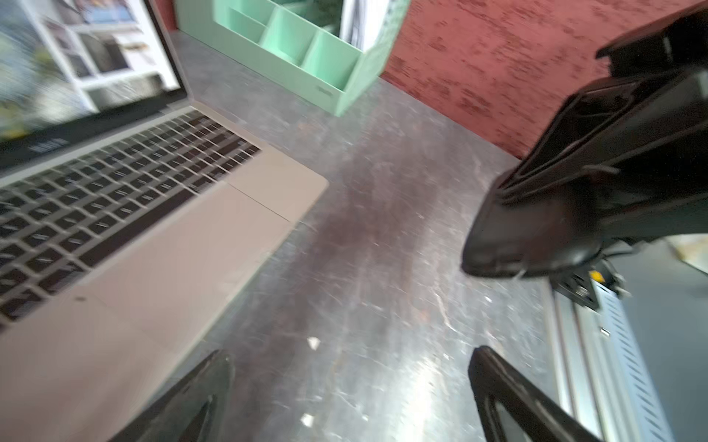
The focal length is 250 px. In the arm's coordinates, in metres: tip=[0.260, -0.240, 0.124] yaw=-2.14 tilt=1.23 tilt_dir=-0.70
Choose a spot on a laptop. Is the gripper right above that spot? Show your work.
Laptop: pixel (151, 203)
Where the gripper would land: (299, 406)
Error right in the image: about -0.155 m
Error up in the image: about 0.137 m
Image right, in the arm's axes = (cos(yaw), sin(yaw)) = (cos(-2.14), sin(-2.14)) = (-0.539, -0.842)
Image up, in the arm's axes = (-sin(yaw), cos(yaw)) = (0.842, -0.539)
Move = error right * image right + error up * image up = -0.155 * (-0.539, -0.842) + 0.137 * (0.842, -0.539) = (0.199, 0.057) m
Goal = tip + move = (0.260, -0.240) + (0.199, 0.057) = (0.459, -0.183) m
Distance to move = sqrt(0.199^2 + 0.057^2) = 0.207 m
Lined up (within 0.02 m)? 0.207 >= 0.02, so no
